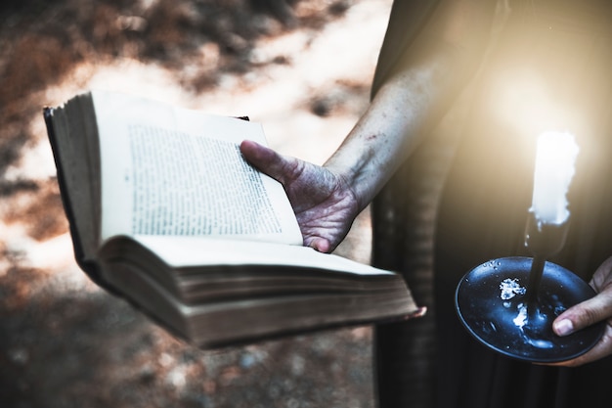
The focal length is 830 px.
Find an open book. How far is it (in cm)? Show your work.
Position in the image: (199, 226)
Edges: (44, 114), (408, 317)
Size in the image = √((408 − 44)² + (317 − 114)²) = 417 px
True size ≈ 32.5 cm
Distance = focal length × true size ÷ size in the image = 830 × 32.5 ÷ 417 = 64.7 cm
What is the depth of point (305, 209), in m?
0.80
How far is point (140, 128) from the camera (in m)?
0.70
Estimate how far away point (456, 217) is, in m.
0.93
